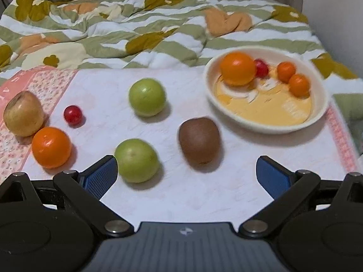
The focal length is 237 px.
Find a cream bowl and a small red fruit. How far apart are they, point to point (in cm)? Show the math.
Cream bowl: at (321, 110), depth ≈ 29.3 cm
Small red fruit: at (261, 68), depth ≈ 38.4 cm
Gap in the image plane ≈ 9.3 cm
Depth gap = 38.4 − 29.3 = 9.1 cm
Total distance = √(gap in the image plane² + depth gap²) = √(9.3² + 9.1²) = 13.0 cm
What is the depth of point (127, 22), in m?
1.027
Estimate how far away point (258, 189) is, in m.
0.253
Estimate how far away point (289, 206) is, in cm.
6.6
